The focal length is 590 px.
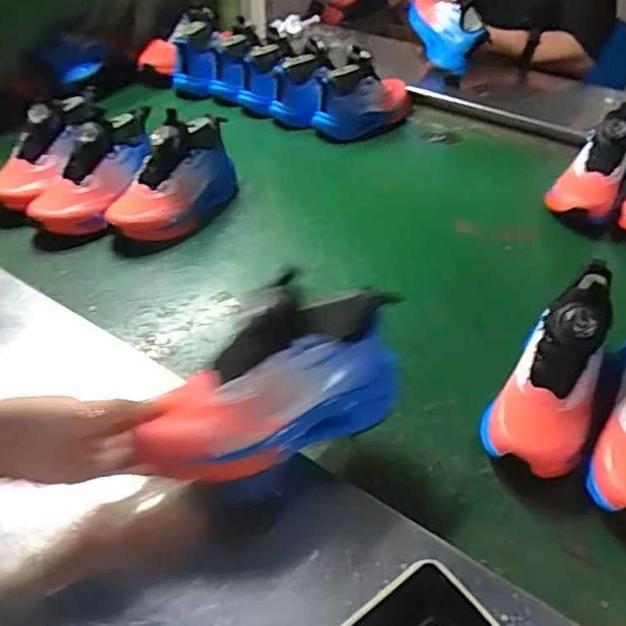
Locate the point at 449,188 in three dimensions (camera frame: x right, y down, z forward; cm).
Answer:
(21.6, -19.7, 93.8)

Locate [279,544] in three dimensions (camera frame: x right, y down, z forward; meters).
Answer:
(-0.026, 0.182, 0.465)

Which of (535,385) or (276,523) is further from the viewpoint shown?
(535,385)

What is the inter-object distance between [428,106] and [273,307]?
0.787 meters

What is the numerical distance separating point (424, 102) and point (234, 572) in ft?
3.016

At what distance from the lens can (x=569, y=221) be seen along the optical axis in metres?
0.839

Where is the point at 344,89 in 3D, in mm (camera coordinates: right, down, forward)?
(52, -374, 992)

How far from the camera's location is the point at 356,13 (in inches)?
80.60

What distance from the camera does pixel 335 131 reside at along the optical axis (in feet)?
3.311

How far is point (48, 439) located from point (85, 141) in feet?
1.624

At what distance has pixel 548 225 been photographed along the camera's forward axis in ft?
2.765

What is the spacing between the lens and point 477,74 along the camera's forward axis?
1.211 meters

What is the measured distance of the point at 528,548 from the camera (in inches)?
19.08

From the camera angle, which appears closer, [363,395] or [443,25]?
[363,395]

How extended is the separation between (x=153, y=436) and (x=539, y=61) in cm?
112.4

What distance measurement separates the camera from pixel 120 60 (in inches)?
43.62

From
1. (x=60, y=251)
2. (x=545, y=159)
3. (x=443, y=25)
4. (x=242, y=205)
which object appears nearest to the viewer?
(x=60, y=251)

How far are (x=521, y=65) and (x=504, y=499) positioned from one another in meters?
0.987

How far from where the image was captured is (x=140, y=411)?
432 mm

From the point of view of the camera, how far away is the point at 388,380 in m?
0.499

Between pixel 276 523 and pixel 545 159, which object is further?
pixel 545 159

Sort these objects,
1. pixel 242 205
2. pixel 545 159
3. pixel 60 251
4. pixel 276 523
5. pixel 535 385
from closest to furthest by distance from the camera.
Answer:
pixel 276 523, pixel 535 385, pixel 60 251, pixel 242 205, pixel 545 159

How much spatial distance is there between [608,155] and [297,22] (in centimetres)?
72.1
